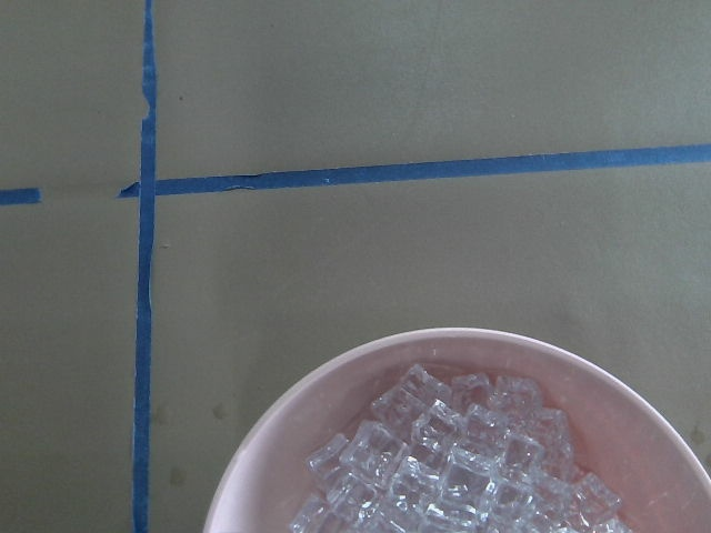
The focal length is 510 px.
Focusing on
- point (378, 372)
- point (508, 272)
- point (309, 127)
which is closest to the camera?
point (378, 372)

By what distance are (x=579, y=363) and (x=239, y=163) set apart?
226 mm

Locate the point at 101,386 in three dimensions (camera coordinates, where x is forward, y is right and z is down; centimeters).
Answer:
(31.3, -15.6, 7.5)

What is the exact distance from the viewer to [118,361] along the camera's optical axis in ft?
1.03

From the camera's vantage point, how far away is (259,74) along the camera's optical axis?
12.89 inches

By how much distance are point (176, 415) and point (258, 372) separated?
56mm

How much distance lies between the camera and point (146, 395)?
31.0 centimetres

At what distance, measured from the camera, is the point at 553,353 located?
19.5cm

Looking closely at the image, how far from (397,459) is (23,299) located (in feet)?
0.83

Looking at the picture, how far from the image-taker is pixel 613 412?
8.22 inches

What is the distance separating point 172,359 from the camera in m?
0.31

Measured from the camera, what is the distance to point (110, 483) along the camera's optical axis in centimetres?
30.6

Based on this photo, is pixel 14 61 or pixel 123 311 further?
pixel 14 61

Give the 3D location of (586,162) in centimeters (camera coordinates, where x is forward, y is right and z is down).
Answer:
(30.3, 13.5, -6.0)

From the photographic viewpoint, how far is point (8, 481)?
31.1cm

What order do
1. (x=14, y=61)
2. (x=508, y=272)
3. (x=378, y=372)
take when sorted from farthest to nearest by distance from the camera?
1. (x=14, y=61)
2. (x=508, y=272)
3. (x=378, y=372)

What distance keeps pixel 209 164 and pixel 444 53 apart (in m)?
0.16

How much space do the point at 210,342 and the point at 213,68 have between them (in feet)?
0.57

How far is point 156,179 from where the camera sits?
325 mm

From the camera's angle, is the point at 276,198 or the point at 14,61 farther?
the point at 14,61

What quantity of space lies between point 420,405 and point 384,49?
21.6cm

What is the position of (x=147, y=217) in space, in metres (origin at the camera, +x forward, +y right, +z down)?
(0.323, -0.132, -0.030)

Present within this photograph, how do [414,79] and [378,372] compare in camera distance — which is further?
[414,79]
